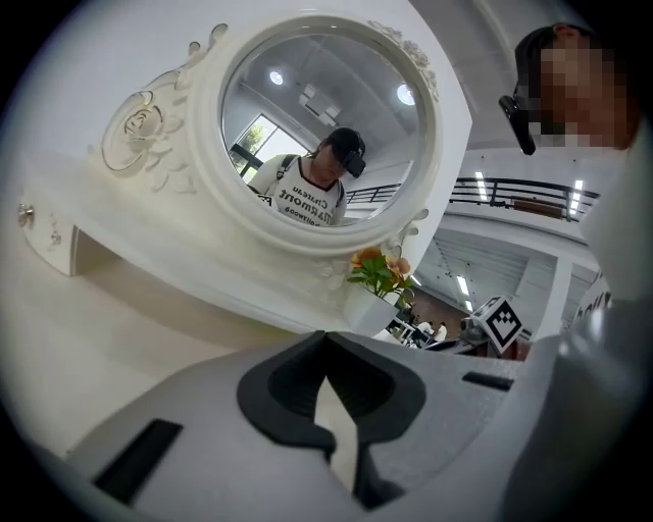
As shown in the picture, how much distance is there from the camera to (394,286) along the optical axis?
250 millimetres

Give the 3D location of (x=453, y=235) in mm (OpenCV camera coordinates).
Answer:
(2200, -389, 2160)

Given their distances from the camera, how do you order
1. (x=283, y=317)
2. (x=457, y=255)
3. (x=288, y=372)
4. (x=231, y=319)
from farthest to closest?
(x=457, y=255), (x=231, y=319), (x=283, y=317), (x=288, y=372)

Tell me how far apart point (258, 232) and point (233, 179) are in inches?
3.31

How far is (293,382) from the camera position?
6.7 centimetres

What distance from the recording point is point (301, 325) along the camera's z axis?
164mm

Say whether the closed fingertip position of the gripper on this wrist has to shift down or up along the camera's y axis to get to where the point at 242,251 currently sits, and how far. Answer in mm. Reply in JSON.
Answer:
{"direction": "up", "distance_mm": 63}

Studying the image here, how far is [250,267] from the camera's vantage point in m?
0.228

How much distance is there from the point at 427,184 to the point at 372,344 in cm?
40.7

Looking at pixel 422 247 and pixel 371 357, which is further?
pixel 422 247

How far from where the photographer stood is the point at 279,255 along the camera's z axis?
241 millimetres

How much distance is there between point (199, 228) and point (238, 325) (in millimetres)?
157

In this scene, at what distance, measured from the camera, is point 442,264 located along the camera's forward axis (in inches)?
142.61

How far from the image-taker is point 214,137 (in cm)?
14.9

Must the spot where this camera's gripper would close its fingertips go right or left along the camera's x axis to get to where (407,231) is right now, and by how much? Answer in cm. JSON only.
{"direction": "right", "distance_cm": 19.5}

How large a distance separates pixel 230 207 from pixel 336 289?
0.768 ft

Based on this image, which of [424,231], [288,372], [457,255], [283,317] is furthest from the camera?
[457,255]

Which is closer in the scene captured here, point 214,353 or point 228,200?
point 214,353

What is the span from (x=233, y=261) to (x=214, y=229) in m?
0.054

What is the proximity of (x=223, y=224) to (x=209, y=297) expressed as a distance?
0.414ft

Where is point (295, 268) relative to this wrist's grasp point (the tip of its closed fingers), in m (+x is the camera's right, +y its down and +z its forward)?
(-0.060, -0.034, 0.149)

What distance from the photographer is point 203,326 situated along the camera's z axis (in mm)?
161

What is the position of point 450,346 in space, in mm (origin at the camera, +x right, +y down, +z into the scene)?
(225, 160, 206)

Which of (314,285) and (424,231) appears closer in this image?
(314,285)

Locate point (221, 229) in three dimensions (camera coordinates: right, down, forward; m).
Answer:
(-0.150, -0.040, 0.195)

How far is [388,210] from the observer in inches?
12.30

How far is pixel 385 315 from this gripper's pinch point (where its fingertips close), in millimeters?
162
